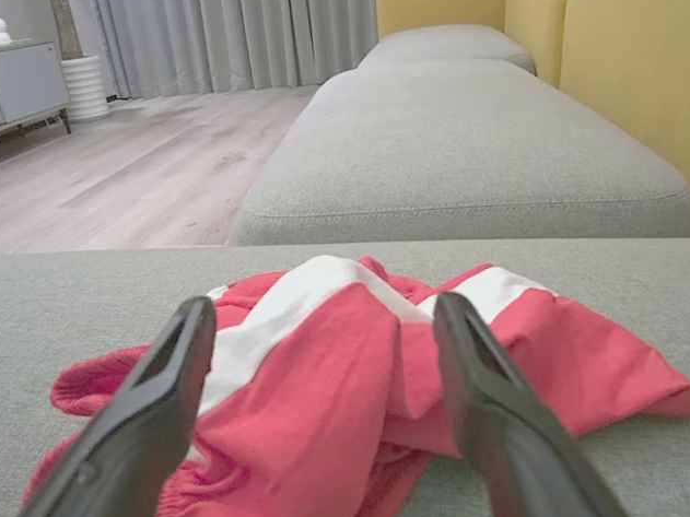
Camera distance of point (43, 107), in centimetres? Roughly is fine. Close to 271 centimetres.
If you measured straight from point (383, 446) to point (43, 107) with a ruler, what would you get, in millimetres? Around 3079 millimetres, point to point.
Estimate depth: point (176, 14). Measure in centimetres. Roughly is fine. It's about 363 centimetres away.
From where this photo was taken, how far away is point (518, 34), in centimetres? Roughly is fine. The camera is 207 centimetres from point (518, 34).
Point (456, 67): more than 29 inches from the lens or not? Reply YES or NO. YES
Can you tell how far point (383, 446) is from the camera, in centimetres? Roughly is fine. It's roughly 21 centimetres from the lens.
